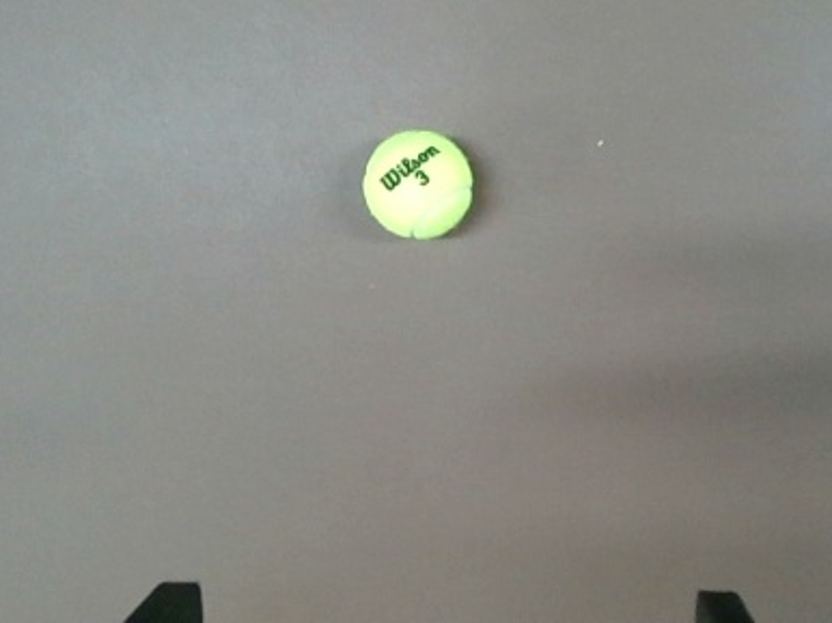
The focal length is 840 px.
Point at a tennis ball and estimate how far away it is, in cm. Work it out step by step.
Location: (417, 184)
Edges: (417, 130), (417, 238)
Span in pixels = 238 − 130 = 108 px
True span ≈ 6.6 cm
Distance from the camera = focal length × true span / span in pixels = 840 × 6.6 / 108 = 51.3 cm
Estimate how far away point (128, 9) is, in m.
0.551
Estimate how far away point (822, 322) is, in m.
0.579
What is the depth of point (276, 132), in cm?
56.3
